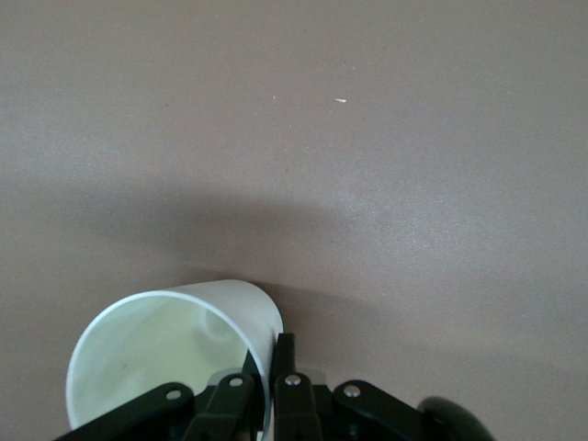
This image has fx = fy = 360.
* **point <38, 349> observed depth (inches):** 8.4
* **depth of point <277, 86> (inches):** 8.1
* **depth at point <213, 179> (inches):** 8.2
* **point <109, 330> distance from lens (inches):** 6.1
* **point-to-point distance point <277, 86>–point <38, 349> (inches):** 8.4
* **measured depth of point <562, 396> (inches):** 7.9
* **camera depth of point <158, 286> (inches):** 8.3
